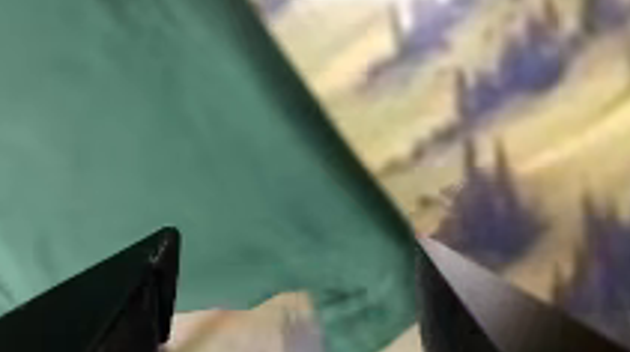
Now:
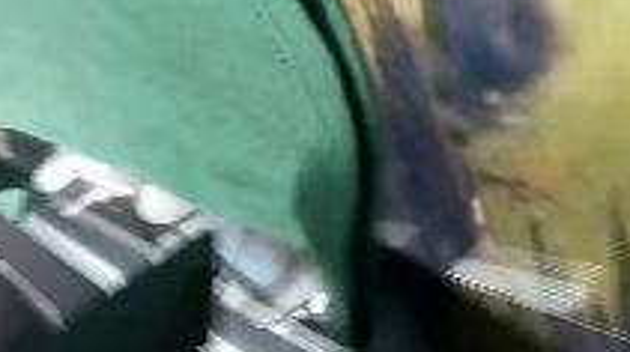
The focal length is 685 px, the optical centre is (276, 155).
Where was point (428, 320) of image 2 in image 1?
on the gripper
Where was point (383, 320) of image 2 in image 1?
on the gripper
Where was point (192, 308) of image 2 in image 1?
on the gripper
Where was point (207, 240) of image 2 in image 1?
on the gripper
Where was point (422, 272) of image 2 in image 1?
on the gripper
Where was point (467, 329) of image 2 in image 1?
on the gripper
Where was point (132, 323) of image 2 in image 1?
on the gripper
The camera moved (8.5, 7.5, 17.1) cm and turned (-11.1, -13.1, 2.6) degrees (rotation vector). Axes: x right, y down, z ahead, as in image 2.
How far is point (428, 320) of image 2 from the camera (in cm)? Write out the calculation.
In image 1: it moves with the camera, so can't triangulate
Estimated depth ≈ 11.6 cm
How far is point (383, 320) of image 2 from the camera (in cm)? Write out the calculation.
In image 1: it moves with the camera, so can't triangulate
Estimated depth ≈ 14.5 cm
